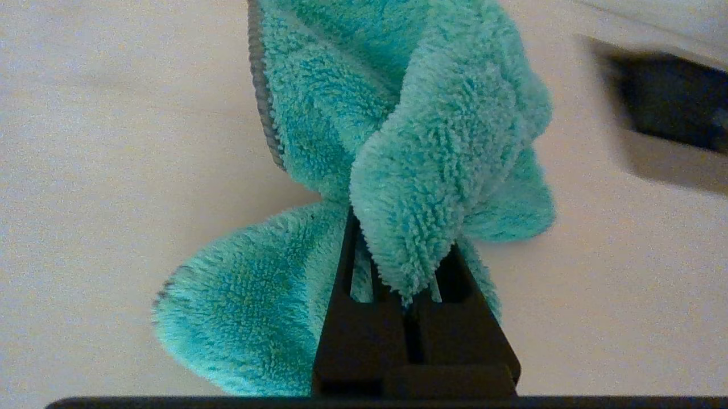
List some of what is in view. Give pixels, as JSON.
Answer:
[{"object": "cloth", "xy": [364, 170]}]

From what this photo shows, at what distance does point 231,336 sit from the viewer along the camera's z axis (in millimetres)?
117
